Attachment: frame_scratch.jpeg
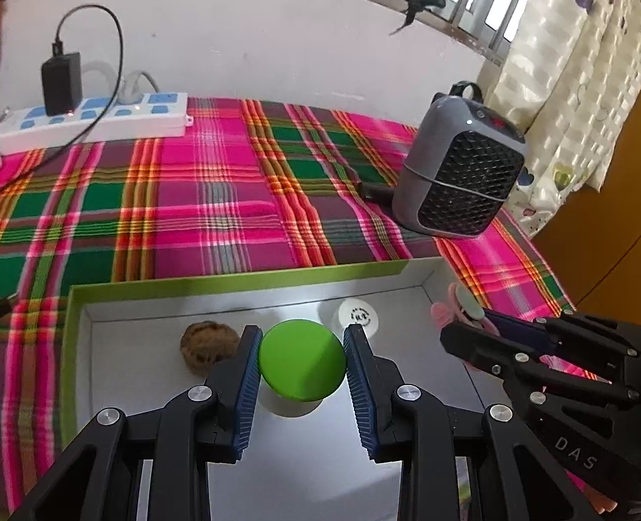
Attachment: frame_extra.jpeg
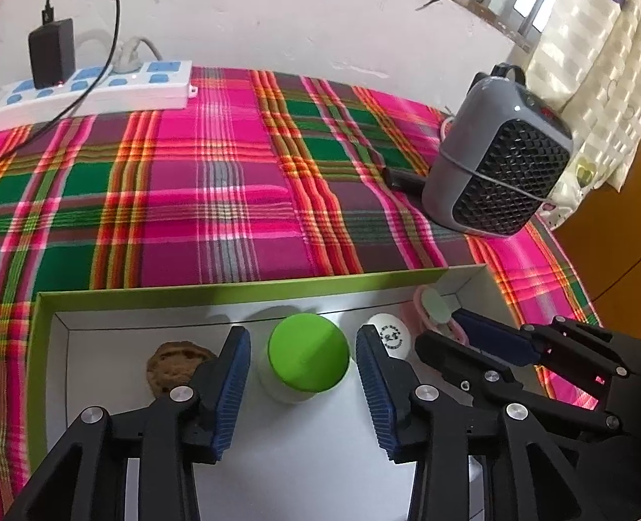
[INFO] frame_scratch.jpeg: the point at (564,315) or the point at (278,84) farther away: The point at (278,84).
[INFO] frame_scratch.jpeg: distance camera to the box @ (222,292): 160 millimeters.
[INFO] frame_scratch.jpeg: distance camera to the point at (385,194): 301 millimeters.
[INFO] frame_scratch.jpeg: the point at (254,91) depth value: 435 millimeters.
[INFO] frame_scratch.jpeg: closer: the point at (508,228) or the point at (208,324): The point at (208,324).
